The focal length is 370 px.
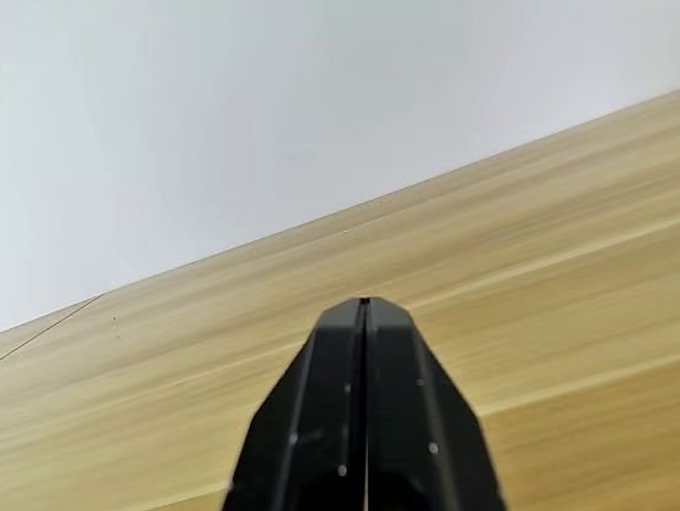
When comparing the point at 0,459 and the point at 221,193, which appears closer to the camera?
the point at 0,459

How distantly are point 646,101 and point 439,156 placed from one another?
0.313 meters

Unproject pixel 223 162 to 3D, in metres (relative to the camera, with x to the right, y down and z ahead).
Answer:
(-0.178, -0.142, 0.580)

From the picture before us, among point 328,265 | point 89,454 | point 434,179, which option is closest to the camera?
point 89,454

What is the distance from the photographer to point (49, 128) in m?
0.569

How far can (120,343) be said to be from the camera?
431 mm

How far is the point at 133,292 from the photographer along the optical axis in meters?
0.645

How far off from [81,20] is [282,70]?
0.272 m

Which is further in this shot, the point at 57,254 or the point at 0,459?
the point at 57,254

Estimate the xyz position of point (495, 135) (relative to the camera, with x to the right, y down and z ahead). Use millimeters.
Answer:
(239, -184, 561)

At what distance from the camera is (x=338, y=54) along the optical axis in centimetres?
52.4

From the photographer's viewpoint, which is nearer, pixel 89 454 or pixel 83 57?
pixel 89 454

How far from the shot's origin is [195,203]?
23.74 inches

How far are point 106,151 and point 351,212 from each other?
1.242 feet

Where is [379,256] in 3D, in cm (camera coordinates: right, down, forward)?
(4.2, 0.1, 39.0)

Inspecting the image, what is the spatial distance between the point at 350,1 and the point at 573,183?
36.9 centimetres

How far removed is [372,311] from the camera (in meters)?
0.081

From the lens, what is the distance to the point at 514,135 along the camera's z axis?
22.03 inches

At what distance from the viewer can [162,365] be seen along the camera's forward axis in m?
0.339

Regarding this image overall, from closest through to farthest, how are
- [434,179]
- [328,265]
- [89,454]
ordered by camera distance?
[89,454] → [328,265] → [434,179]

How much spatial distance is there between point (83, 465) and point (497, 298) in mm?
297

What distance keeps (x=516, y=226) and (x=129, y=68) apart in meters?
0.551

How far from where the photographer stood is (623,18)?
49.8cm
